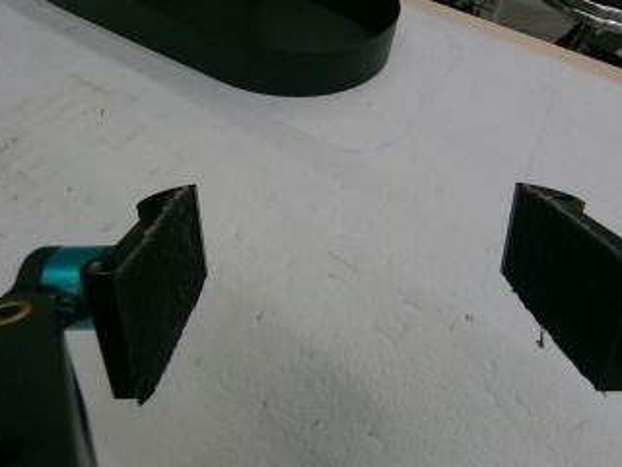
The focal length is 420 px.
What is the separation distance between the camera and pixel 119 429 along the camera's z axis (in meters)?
0.14

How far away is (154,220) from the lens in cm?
8.7

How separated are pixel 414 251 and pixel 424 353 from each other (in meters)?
0.05

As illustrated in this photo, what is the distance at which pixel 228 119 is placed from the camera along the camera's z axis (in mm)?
239

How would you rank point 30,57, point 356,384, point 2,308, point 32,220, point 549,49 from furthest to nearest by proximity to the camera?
point 549,49
point 30,57
point 32,220
point 356,384
point 2,308

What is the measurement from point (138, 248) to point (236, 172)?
14.0 cm

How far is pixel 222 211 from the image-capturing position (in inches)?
7.76

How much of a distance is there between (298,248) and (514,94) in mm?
202

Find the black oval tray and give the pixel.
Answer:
[298, 45]

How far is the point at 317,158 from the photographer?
0.23 m

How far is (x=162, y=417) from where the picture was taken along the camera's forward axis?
14.0cm

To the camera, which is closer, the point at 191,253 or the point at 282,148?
the point at 191,253

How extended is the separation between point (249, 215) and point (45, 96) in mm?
145

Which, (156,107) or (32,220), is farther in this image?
(156,107)

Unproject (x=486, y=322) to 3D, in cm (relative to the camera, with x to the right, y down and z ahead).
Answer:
(7.2, 3.6, 17.2)

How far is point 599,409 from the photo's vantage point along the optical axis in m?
0.15

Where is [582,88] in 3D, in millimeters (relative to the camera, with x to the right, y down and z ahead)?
(196, -105, 298)

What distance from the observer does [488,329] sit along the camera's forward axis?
170 mm
